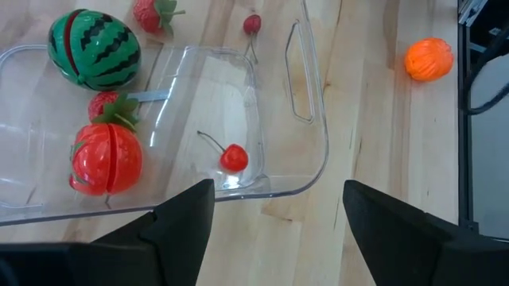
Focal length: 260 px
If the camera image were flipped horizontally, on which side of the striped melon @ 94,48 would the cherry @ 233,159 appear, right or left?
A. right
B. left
B
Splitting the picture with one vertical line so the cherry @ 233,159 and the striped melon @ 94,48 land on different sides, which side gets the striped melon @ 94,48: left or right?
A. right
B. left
B
